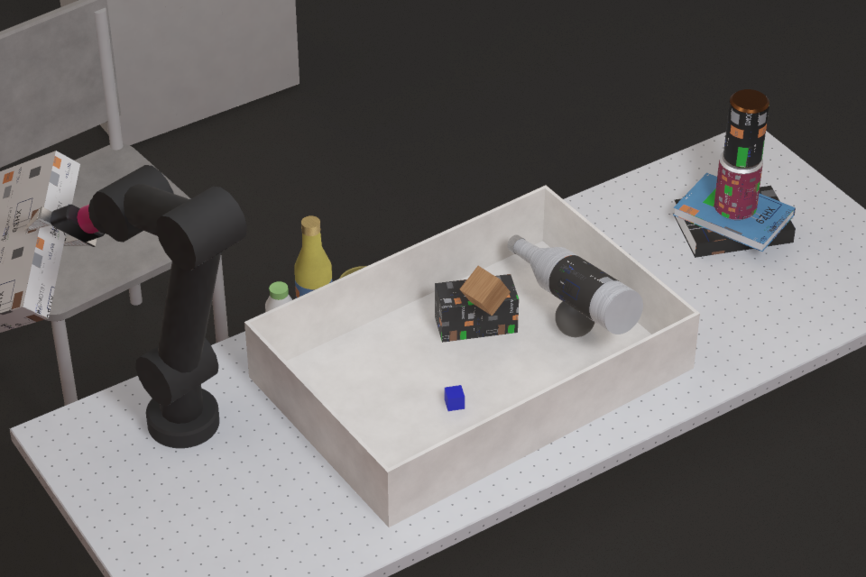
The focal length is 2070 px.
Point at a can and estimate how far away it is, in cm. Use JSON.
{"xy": [746, 128], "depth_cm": 344.0}
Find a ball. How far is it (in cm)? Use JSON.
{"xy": [572, 321], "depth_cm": 336.9}
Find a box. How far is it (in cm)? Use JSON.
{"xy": [470, 316], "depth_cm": 337.7}
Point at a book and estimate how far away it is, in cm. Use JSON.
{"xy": [735, 230], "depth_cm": 354.9}
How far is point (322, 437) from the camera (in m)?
3.183
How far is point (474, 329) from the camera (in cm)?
339.7
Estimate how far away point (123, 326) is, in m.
4.820
